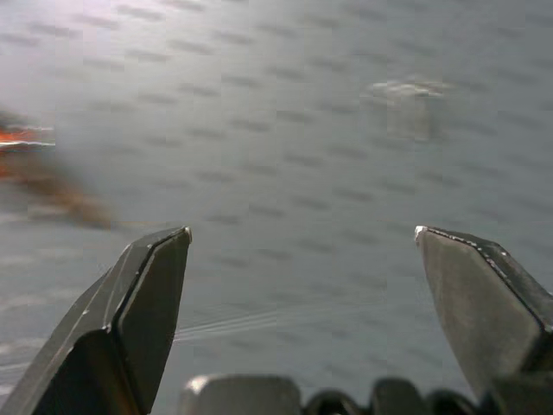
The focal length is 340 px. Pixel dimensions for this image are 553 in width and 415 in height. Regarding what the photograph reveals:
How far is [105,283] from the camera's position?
70mm

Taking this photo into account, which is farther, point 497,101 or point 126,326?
point 497,101

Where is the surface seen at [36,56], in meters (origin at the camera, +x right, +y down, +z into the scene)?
(-0.135, -0.086, 0.187)

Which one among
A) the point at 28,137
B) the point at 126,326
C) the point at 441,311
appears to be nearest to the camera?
the point at 126,326

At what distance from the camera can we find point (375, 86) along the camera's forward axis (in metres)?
0.186

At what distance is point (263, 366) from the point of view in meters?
0.196

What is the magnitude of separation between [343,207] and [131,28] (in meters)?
0.155

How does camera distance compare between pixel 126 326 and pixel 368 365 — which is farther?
pixel 368 365

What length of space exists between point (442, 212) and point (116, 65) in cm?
20.1

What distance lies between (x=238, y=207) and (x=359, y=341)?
103mm

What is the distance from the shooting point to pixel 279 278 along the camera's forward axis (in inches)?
7.62

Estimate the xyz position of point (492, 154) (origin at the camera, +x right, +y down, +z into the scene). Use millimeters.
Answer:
(121, -31, 186)

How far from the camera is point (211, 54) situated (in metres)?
0.187

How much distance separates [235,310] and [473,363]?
138 mm

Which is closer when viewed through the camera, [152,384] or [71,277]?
[152,384]

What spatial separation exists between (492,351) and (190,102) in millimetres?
175

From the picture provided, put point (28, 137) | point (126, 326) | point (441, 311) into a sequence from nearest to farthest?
point (126, 326) < point (441, 311) < point (28, 137)

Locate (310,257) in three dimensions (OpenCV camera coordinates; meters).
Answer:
(0.020, 0.027, 0.193)

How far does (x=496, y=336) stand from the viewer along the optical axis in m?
0.070

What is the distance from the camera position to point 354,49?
18.5 cm

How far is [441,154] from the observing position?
187mm

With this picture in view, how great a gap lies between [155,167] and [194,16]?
8.6 cm

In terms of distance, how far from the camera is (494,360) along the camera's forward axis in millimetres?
70
